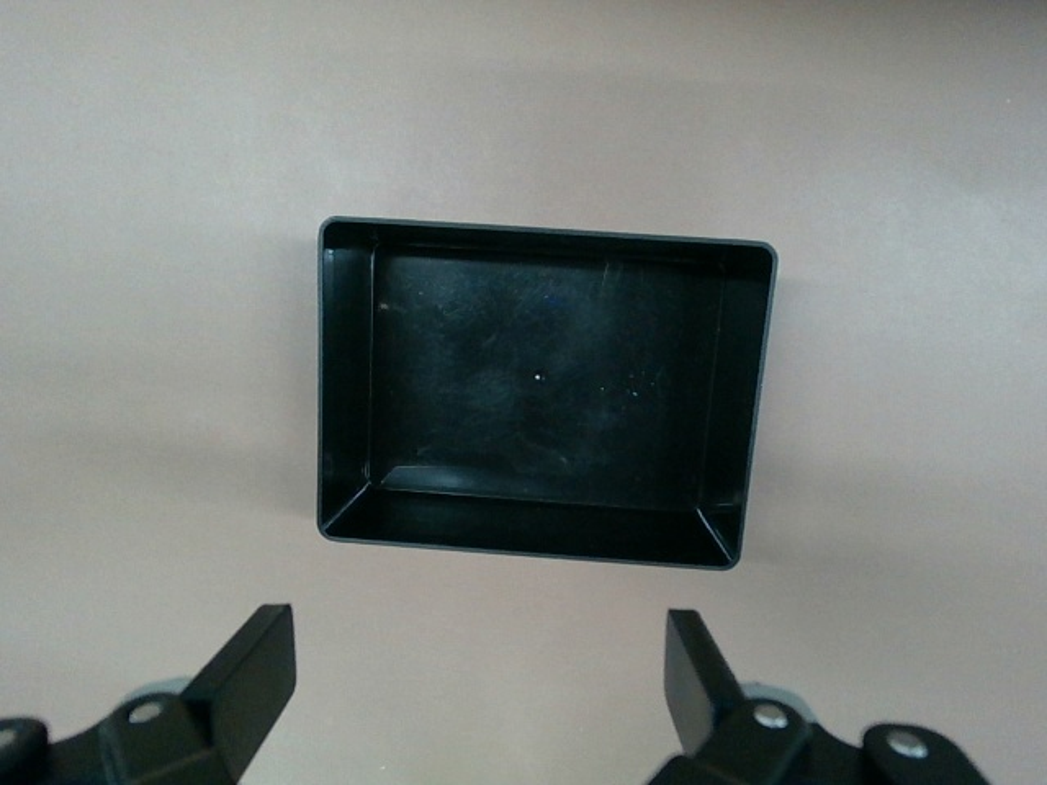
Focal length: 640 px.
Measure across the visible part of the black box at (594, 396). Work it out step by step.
Actual size: about 32.7 cm
Edges: (319, 379), (758, 407)
Size in the image = sqrt((758 - 319)^2 + (407 - 379)^2) = 440 px
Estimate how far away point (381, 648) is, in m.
0.613
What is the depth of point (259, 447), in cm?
58.7
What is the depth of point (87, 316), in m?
0.575
